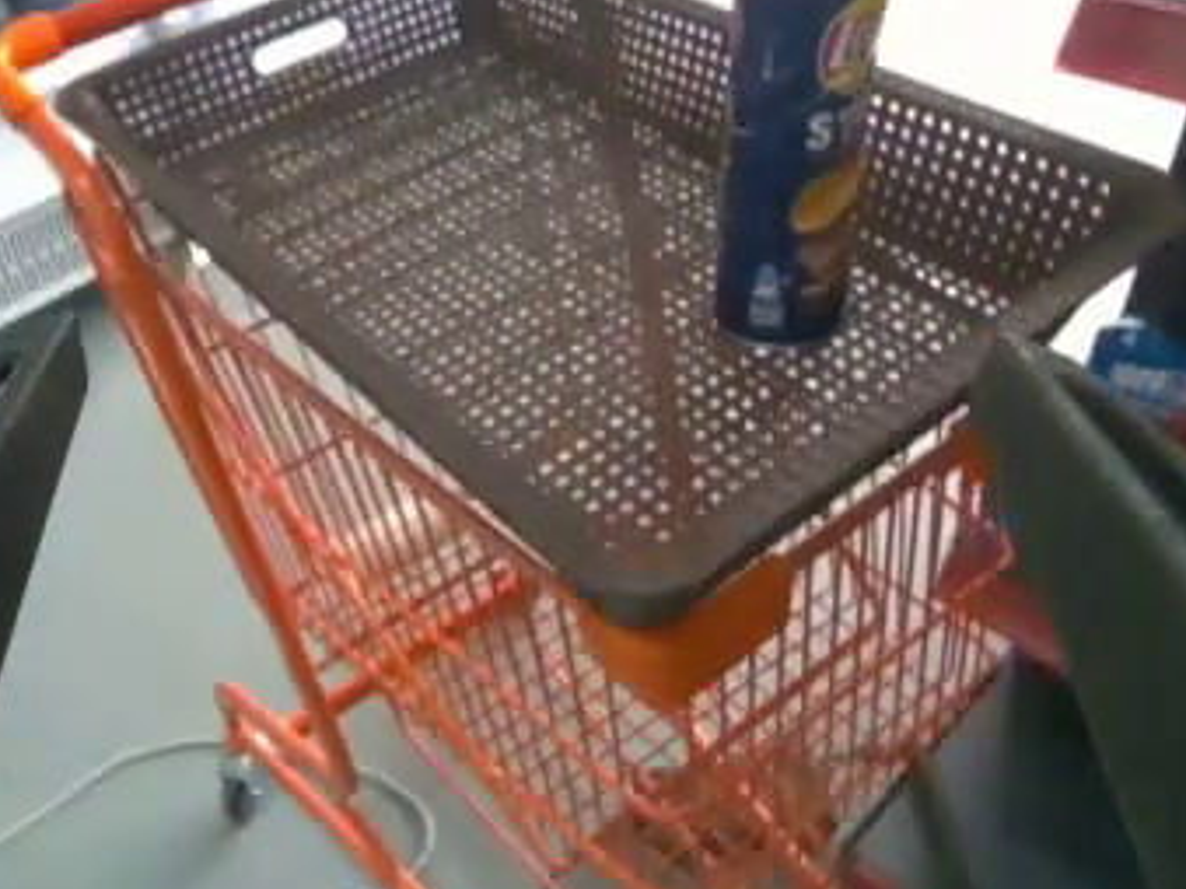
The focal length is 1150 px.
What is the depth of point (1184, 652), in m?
0.09
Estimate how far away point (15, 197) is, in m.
1.74
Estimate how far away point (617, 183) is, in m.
0.70
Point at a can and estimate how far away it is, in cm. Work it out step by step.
Location: (806, 117)
Endpoints: (734, 121), (862, 141)
Size in pixels = √((862 - 734)² + (141 - 121)²) = 130 px
Physical size ≈ 5.5 cm
Depth = focal length × physical size / size in pixels = 1150 × 5.5 / 130 = 48.7 cm
